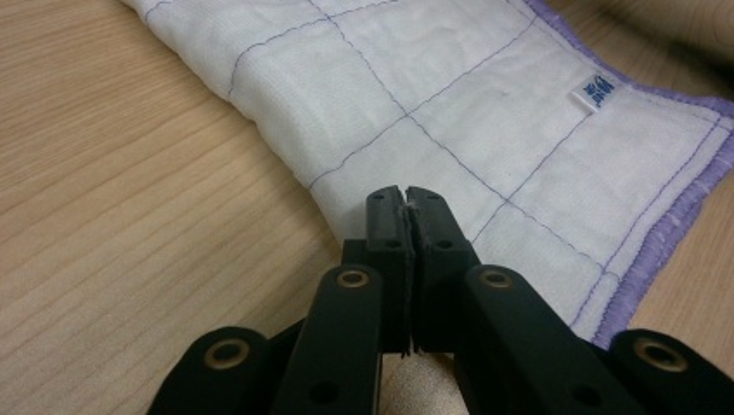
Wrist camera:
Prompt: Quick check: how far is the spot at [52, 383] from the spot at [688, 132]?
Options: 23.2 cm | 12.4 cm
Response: 23.2 cm

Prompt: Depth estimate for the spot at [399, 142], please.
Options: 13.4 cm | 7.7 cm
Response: 13.4 cm

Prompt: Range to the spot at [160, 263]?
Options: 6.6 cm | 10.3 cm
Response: 10.3 cm

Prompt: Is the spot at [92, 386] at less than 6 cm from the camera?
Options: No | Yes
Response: No

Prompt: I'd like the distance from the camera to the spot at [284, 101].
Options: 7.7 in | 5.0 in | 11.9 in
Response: 5.0 in

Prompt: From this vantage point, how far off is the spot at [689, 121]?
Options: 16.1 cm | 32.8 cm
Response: 16.1 cm

